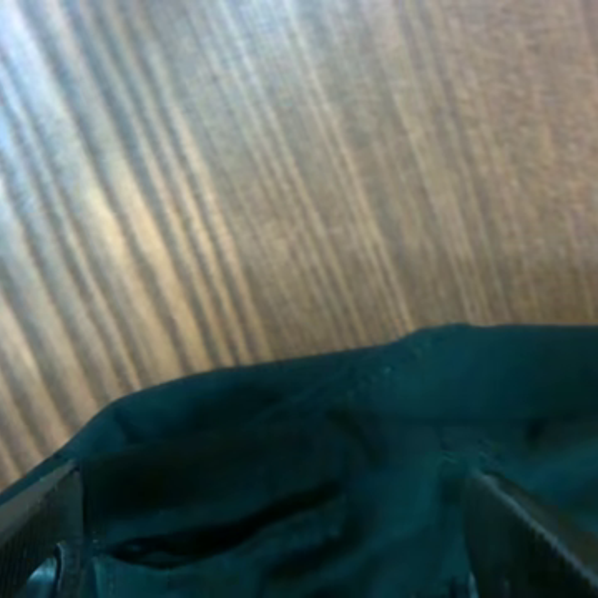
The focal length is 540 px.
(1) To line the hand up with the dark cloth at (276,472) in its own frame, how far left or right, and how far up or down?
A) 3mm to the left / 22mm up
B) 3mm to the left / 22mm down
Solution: B
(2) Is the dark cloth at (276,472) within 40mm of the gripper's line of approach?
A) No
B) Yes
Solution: B
